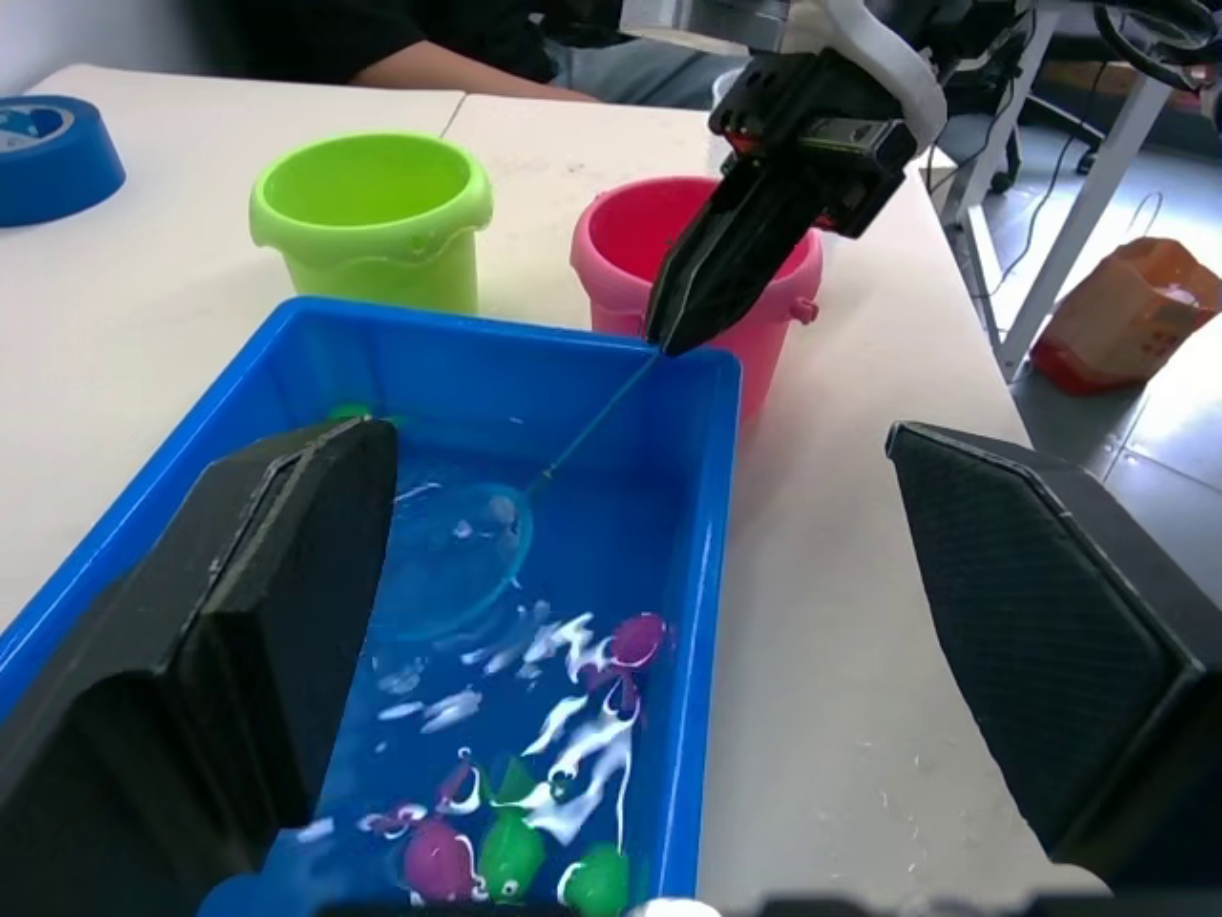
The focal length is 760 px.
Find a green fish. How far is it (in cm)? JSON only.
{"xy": [510, 851], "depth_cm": 22.5}
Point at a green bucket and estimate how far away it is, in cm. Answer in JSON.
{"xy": [396, 237], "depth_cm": 35.0}
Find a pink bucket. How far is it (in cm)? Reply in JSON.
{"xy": [625, 234], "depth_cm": 37.3}
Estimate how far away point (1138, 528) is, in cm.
6.8
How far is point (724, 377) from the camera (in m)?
0.285
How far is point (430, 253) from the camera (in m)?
0.361
